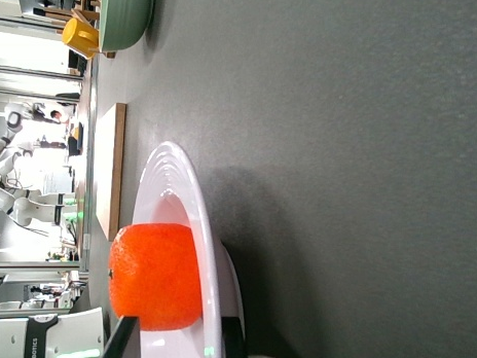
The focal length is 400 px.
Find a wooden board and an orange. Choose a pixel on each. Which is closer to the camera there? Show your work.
Wooden board: pixel (107, 212), depth ≈ 73.5 cm
Orange: pixel (153, 262), depth ≈ 20.2 cm
Compare the depths: 20.2 < 73.5
Closer to the camera: orange
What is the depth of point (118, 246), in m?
0.216
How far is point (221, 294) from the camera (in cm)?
18.1
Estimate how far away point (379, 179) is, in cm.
11.9
